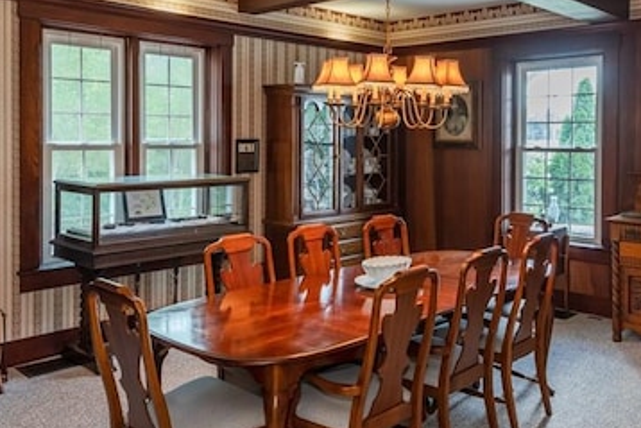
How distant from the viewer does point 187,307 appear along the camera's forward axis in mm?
3086

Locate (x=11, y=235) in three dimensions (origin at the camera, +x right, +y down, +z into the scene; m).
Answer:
(-1.95, 0.13, 4.37)

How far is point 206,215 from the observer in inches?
197

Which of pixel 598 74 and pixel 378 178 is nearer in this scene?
pixel 598 74

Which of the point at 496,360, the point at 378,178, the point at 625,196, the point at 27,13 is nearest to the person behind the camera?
the point at 496,360

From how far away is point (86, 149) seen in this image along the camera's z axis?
15.6 feet

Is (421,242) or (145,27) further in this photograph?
(421,242)

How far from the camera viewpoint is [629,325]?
466 cm

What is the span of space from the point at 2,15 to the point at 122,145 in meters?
1.16

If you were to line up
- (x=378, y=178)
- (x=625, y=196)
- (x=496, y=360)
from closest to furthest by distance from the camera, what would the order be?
(x=496, y=360) → (x=625, y=196) → (x=378, y=178)

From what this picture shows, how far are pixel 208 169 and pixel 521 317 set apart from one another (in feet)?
9.54

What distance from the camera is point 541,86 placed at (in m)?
5.68

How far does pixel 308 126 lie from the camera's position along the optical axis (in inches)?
220

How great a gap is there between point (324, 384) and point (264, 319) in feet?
1.59

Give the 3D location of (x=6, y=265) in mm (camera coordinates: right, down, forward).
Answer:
(-1985, 318, 4379)

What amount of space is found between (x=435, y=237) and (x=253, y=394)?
3.95 metres

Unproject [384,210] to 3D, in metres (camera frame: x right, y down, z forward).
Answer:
(0.61, -0.04, 6.26)

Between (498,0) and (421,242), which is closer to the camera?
(498,0)

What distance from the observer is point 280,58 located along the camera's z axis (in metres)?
5.73

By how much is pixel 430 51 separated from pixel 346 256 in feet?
7.18

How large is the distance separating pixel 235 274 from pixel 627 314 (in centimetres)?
294

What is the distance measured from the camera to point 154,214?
4698 mm

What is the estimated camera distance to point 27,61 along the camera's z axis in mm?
4301
